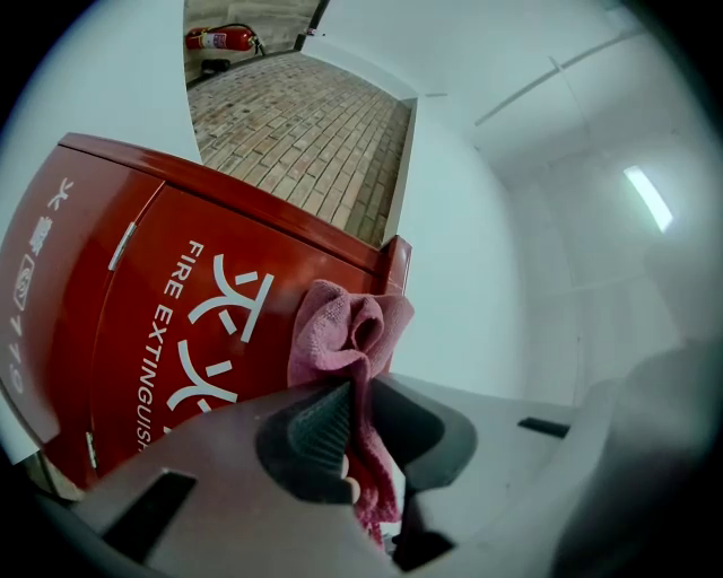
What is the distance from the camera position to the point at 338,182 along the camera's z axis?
0.653 m

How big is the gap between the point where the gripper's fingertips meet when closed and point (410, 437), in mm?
51

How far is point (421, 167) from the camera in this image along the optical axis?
729mm

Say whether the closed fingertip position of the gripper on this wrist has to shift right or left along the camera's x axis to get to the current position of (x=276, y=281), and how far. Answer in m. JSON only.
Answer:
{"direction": "left", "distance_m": 0.063}

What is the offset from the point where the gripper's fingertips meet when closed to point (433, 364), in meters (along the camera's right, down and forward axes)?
(0.242, 0.193, 0.415)

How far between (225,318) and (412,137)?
1.235m

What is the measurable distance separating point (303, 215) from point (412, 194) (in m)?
0.669

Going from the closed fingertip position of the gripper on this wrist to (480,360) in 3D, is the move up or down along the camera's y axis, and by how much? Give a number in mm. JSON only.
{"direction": "down", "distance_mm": 278}

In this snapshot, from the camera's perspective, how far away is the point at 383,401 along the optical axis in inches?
3.34

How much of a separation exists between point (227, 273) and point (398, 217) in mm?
599

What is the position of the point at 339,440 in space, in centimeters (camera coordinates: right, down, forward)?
(-1.1, 8.3, 7.7)

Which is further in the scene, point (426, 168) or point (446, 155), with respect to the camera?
point (446, 155)

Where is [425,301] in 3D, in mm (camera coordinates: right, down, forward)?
(223, 37, 552)

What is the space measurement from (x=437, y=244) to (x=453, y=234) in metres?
0.170

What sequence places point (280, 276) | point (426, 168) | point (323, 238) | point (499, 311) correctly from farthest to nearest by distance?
point (499, 311) → point (426, 168) → point (323, 238) → point (280, 276)

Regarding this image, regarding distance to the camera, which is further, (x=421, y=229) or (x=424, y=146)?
(x=424, y=146)

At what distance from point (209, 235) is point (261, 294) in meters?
0.055

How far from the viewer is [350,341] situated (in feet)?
0.339

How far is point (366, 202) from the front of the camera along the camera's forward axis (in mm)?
703

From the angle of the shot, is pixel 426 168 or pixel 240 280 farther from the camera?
pixel 426 168

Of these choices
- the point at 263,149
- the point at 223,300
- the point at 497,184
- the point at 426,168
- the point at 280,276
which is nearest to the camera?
the point at 223,300

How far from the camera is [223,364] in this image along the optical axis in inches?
3.23

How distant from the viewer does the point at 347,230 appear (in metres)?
0.632

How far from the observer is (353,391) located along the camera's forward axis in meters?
0.095

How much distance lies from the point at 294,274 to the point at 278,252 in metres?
0.020

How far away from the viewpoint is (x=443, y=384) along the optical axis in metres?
0.537

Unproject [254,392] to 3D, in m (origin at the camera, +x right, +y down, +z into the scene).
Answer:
(-0.064, 0.062, 0.087)
